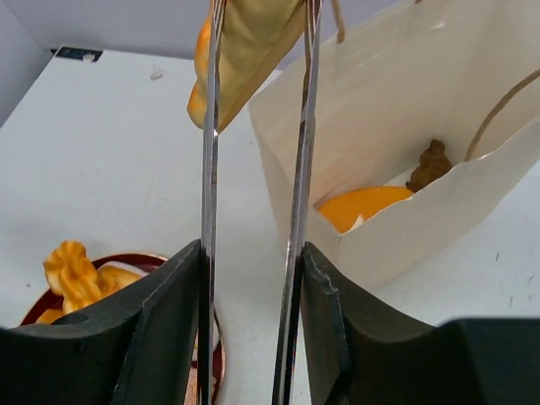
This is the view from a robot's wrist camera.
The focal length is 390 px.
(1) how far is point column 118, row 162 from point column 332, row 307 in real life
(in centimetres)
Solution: 65.3 cm
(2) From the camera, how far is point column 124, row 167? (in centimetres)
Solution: 66.1 cm
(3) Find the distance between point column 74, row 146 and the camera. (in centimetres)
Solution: 70.0 cm
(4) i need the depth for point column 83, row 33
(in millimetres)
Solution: 798 mm
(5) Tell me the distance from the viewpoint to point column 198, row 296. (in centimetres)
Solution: 13.3 cm
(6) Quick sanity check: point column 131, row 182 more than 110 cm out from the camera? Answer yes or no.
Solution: no
